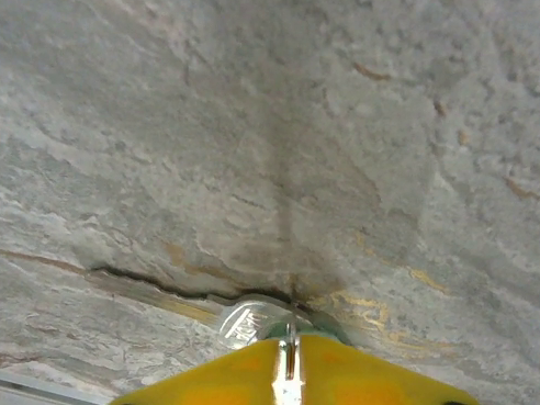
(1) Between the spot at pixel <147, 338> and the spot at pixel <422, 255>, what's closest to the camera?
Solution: The spot at pixel <422, 255>
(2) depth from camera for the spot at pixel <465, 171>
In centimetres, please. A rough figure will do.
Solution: Around 7 centimeters
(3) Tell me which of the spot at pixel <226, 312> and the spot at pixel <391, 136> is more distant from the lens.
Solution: The spot at pixel <226, 312>
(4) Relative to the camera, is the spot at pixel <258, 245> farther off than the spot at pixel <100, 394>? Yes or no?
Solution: No
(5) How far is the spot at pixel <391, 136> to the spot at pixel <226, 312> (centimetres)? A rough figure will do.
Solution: Around 6 centimeters
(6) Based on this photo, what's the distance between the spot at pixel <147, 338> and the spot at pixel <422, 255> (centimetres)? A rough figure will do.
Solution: Around 8 centimeters
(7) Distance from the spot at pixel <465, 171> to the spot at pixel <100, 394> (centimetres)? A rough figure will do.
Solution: Around 13 centimeters
